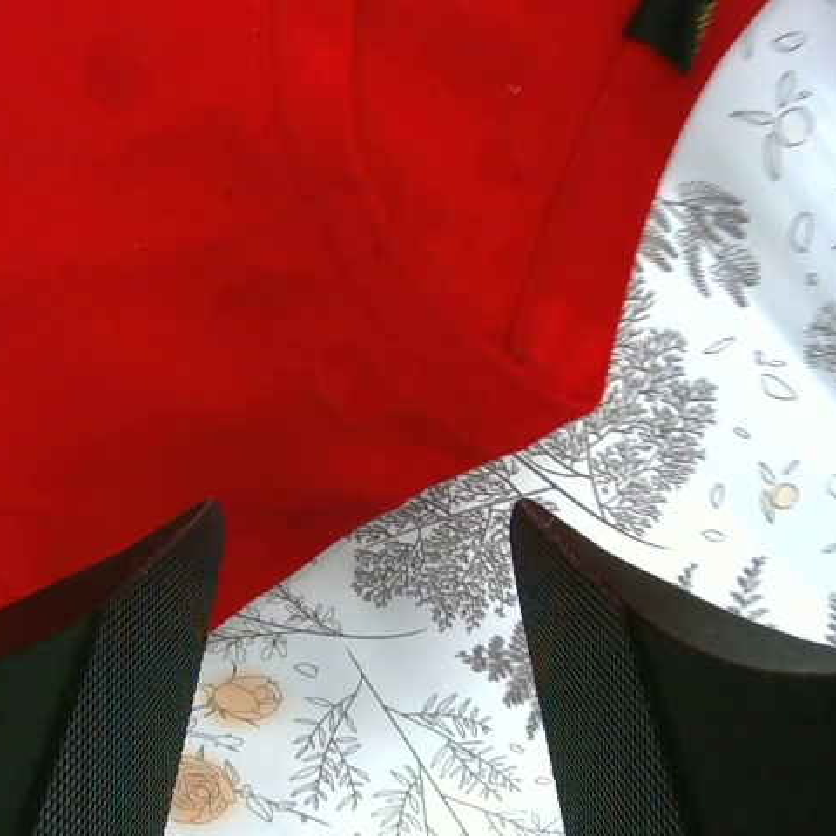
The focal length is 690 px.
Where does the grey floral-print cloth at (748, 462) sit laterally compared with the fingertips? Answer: Right 4.0 inches.
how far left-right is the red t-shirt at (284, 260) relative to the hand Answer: Left 0.7 inches.
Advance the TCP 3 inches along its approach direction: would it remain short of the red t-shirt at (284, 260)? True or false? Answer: False.
